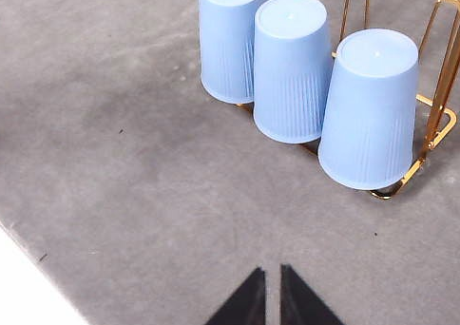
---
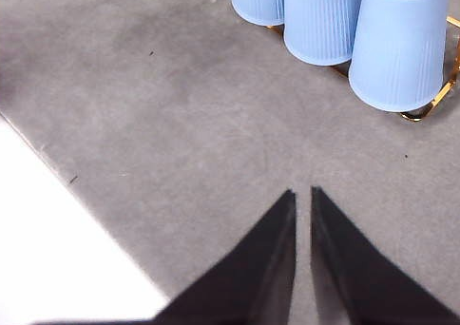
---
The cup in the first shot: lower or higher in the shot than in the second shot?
Lower

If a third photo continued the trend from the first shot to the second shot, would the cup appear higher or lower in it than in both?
Higher

